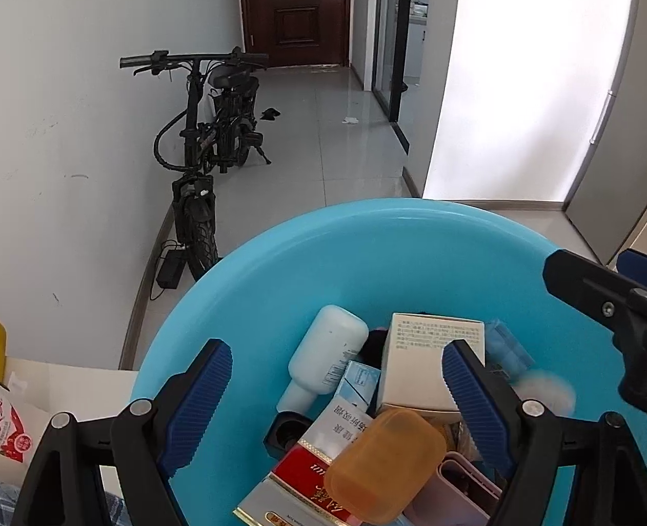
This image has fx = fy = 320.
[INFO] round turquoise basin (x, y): (390, 249)
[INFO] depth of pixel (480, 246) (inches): 8
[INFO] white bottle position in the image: (328, 352)
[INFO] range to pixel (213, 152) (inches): 54
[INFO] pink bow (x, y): pink bow not found
